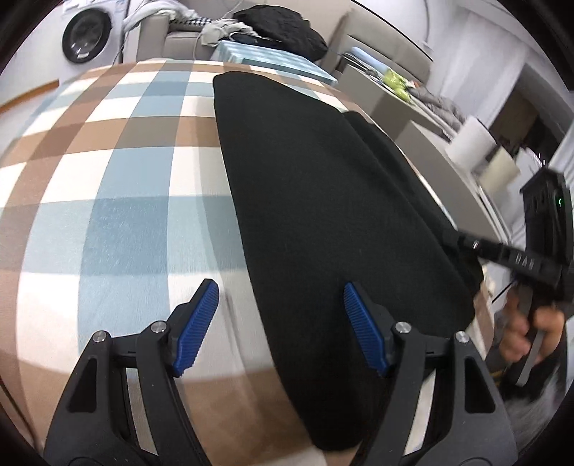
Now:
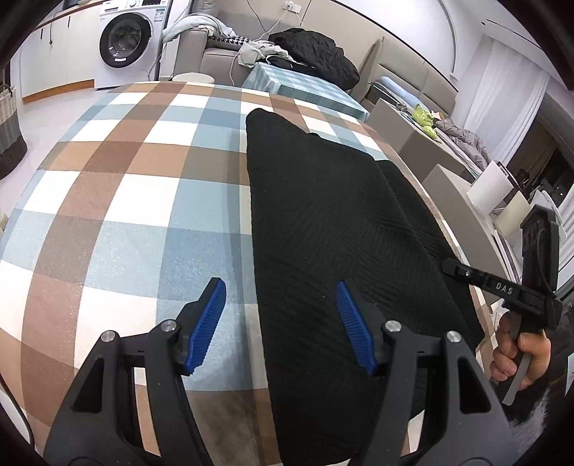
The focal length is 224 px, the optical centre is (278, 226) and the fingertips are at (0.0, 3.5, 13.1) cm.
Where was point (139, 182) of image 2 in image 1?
[83, 158]
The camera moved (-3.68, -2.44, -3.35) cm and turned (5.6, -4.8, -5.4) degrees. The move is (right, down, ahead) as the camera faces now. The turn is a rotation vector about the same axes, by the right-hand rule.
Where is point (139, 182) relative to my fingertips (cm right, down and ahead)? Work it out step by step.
Same point in image 1: (83, 158)
Lens distortion: too large to triangulate
Depth by eye ≈ 20.9 cm
Right of the camera ≈ -15.4 cm
Down from the camera ≈ -4.9 cm
Offset = (right, down, depth) − fingertips = (-15.4, -4.9, 20.9) − (0.0, 3.5, 13.1) = (-15.4, -8.4, 7.8) cm
Is that point where the fingertips would close? no
